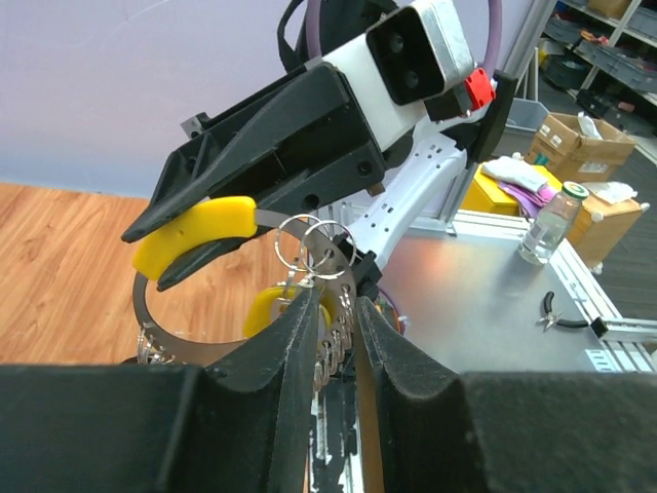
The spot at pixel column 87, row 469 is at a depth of 29 millimeters.
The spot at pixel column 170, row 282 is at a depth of 173 millimeters.
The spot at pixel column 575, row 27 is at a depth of 5000 millimeters.
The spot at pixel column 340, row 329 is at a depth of 164 millimeters.
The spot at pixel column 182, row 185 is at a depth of 201 millimeters.
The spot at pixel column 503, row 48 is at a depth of 646 millimeters.
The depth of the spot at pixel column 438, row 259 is 779 millimeters.
